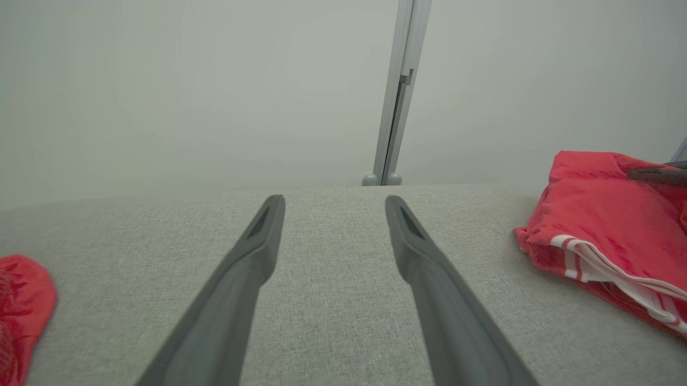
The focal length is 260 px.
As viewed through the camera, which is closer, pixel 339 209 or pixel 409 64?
pixel 339 209

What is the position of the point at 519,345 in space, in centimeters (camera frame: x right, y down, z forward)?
(12.4, 11.2, 17.6)

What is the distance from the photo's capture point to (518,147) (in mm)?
725

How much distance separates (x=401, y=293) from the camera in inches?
8.24

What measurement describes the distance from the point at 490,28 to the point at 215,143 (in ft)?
2.161

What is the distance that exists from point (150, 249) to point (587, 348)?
0.364 meters

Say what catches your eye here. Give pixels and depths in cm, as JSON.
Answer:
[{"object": "vertical post", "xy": [399, 91], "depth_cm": 61.6}, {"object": "garment", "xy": [606, 225], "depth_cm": 23.7}]

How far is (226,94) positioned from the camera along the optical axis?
1.768 ft

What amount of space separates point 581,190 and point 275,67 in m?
0.531

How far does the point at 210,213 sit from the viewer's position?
11.84 inches

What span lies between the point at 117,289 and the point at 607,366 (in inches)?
14.17

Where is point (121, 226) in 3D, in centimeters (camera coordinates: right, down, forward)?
(-23.2, 4.4, 27.0)

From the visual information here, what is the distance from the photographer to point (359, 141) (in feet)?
2.096

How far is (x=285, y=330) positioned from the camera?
0.178 m

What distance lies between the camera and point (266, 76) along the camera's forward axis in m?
0.535

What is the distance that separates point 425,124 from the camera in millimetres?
651

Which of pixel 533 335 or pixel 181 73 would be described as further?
pixel 181 73
